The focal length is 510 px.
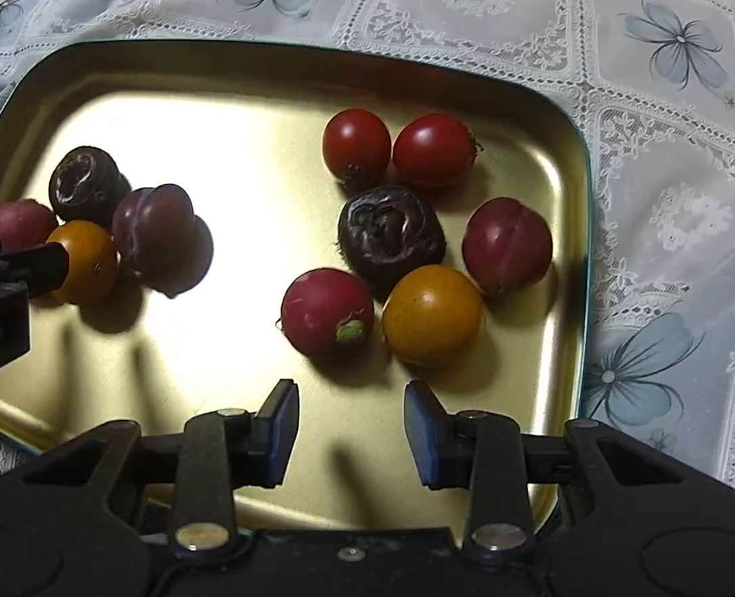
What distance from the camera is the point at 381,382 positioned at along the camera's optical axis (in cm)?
20.5

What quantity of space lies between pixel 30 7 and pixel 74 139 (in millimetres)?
185

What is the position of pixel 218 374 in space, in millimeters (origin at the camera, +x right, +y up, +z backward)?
(-63, -33, -209)

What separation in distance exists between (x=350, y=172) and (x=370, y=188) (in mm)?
15

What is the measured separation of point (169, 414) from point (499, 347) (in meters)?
0.144

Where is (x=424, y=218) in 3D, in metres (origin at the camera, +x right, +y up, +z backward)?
(0.023, 0.033, -0.203)

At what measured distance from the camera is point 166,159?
24.3cm

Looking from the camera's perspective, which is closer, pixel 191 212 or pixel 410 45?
pixel 191 212

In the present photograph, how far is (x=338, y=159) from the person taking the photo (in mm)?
218

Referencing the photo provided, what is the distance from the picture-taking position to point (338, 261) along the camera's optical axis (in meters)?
0.222

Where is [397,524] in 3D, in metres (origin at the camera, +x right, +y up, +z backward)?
(0.012, -0.090, -0.188)

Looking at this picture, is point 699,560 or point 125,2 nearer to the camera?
point 699,560

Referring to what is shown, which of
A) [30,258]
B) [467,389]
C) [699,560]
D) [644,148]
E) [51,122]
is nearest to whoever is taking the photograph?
[699,560]

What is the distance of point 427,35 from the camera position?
0.255 metres

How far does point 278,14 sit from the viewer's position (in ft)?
0.897

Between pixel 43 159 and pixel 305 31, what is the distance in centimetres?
17.4

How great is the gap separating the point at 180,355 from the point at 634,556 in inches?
7.81

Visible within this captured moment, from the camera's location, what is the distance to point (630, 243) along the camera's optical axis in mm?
220

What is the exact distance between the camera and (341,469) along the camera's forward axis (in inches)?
7.69

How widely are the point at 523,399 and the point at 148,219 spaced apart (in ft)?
0.572

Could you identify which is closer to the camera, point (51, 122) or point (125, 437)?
point (125, 437)

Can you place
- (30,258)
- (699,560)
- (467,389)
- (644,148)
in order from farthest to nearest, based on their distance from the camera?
1. (644,148)
2. (467,389)
3. (30,258)
4. (699,560)

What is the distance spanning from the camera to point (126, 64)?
0.248 metres
